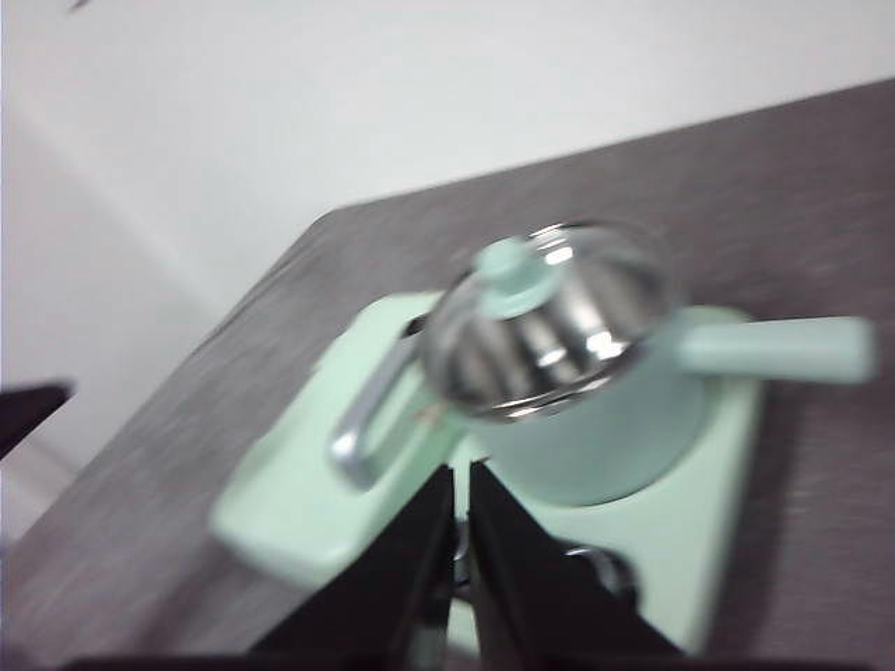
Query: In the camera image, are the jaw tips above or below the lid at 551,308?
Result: below
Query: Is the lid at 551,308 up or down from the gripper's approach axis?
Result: down
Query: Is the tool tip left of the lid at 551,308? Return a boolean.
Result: true
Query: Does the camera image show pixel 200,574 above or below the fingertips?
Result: below
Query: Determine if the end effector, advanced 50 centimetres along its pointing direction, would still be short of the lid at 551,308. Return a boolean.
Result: false
